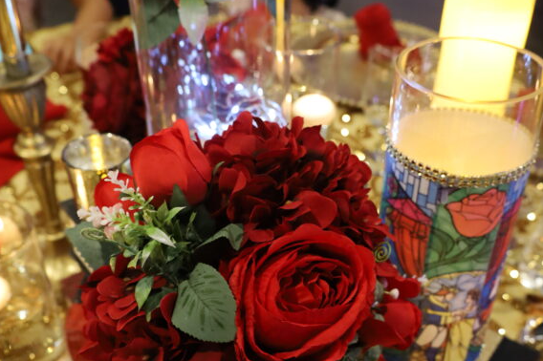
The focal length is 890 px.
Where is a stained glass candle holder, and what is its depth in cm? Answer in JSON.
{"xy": [456, 200], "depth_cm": 51.4}
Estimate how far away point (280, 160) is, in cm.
43.5
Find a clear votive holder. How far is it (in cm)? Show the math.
Location: (313, 71)
Edges: (312, 126), (314, 17)
Span in the image = sqrt((314 - 312)^2 + (126 - 17)^2) = 109 px
True span ≈ 9.7 cm
Depth = focal length * true span / span in the image = 890 * 9.7 / 109 = 79.2 cm
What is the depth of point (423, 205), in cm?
52.6
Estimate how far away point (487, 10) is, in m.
0.616
